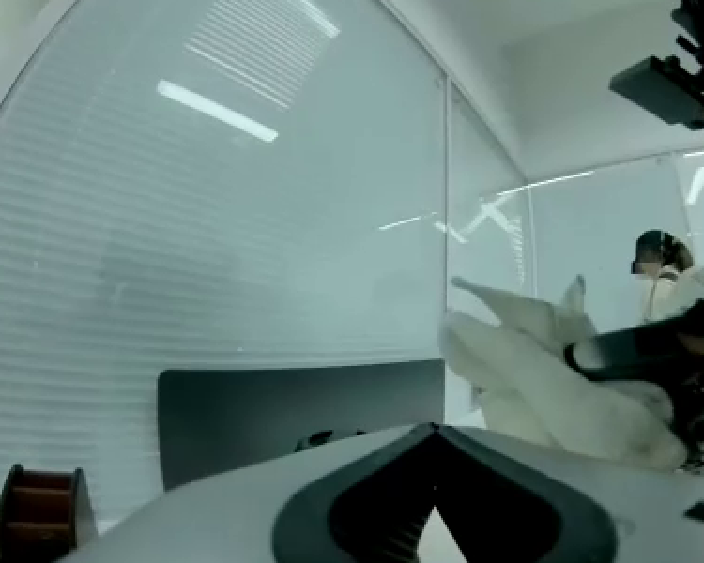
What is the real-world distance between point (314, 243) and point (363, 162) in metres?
0.301

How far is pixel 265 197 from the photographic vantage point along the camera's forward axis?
622 mm

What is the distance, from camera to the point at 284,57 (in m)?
0.640

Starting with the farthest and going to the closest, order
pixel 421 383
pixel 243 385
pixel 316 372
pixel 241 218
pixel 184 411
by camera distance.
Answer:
pixel 421 383
pixel 316 372
pixel 241 218
pixel 243 385
pixel 184 411

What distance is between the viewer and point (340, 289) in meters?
0.735

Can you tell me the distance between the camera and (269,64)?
61.6 centimetres

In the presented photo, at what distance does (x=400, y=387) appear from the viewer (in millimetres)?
760

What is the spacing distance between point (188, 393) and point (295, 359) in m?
0.243

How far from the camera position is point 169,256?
0.499 m

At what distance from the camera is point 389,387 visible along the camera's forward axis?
2.404 ft

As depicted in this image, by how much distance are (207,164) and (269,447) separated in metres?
0.560

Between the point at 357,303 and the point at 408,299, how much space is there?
202 millimetres

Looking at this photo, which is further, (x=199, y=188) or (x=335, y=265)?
(x=335, y=265)

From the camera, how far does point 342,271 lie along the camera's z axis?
74.4 centimetres

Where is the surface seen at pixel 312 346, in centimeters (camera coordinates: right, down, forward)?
(-9.5, 15.1, 67.3)

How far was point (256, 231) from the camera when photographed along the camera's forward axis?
609 millimetres

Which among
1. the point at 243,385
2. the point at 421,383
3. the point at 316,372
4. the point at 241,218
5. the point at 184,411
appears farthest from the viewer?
the point at 421,383

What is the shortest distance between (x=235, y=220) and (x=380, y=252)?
1.326 feet

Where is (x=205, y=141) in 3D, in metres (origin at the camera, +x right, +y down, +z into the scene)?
(-0.303, -0.273, 0.538)

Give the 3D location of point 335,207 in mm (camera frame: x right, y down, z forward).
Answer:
(-47, -191, 737)

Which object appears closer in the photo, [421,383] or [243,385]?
[243,385]

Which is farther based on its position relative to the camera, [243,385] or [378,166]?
[378,166]

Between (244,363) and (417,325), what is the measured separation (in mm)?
543
